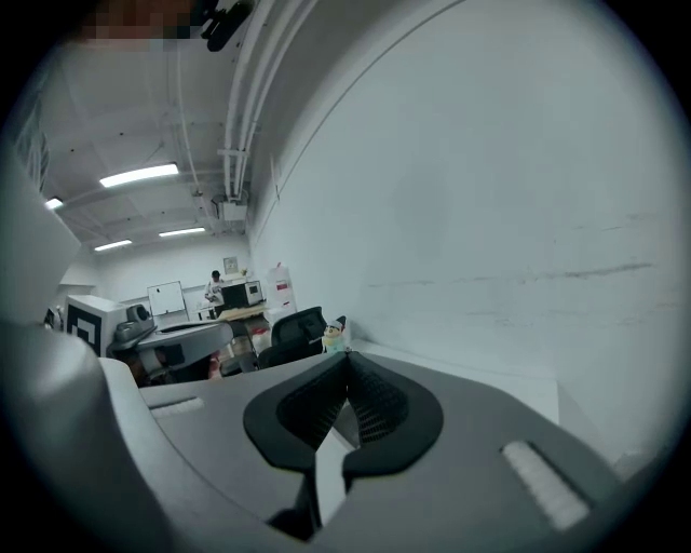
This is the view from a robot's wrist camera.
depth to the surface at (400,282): 24.8 in
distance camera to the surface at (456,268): 17.5 in
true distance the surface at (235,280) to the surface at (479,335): 259.4 in
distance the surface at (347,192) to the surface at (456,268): 24.9 in
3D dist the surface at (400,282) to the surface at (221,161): 148.4 in
